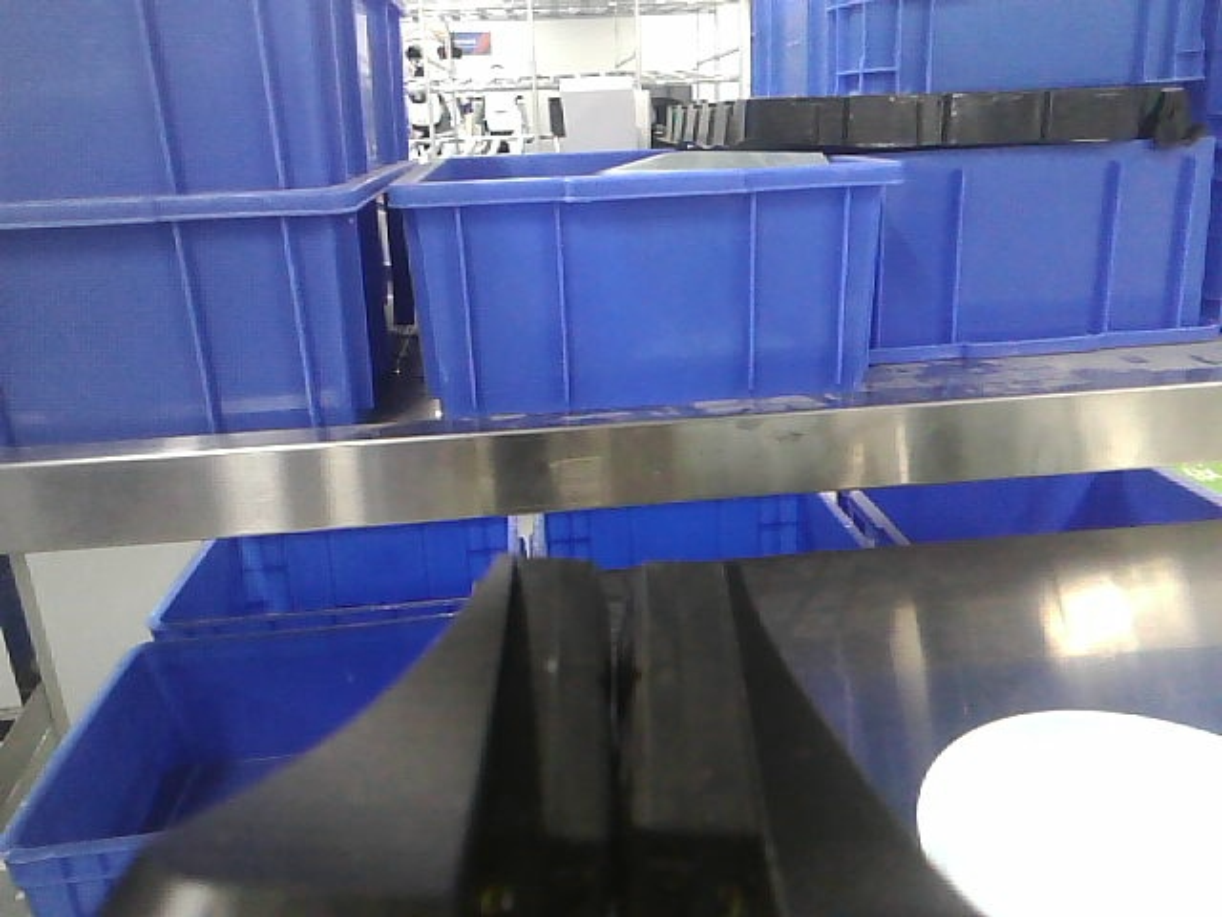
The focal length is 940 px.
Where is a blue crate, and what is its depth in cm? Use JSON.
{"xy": [579, 287], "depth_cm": 65.3}
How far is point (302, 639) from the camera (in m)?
1.095
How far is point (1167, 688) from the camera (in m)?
0.495
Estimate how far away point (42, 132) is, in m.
0.579
